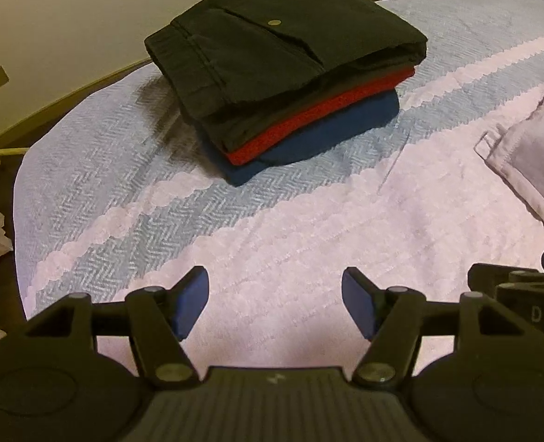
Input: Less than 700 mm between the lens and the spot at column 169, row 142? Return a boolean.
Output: True
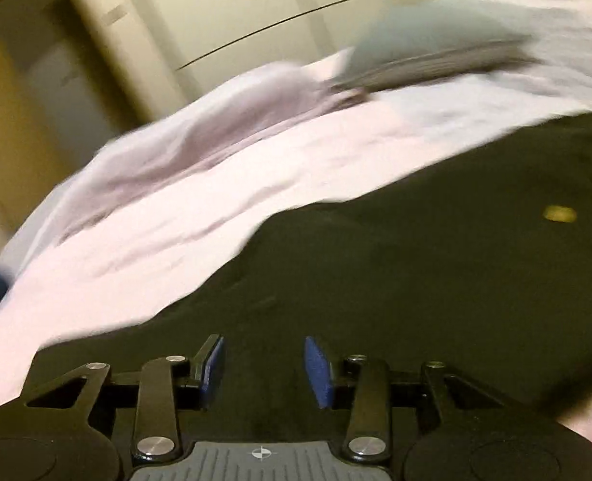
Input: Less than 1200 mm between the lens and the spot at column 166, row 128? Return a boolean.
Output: True
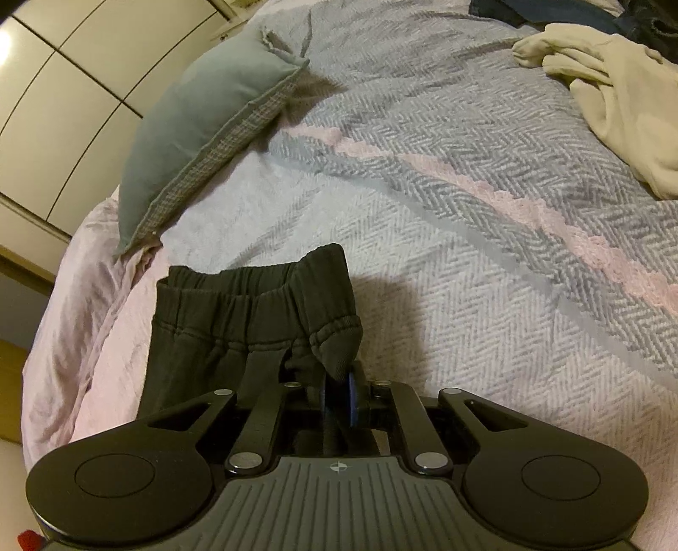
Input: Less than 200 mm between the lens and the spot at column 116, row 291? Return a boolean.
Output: False
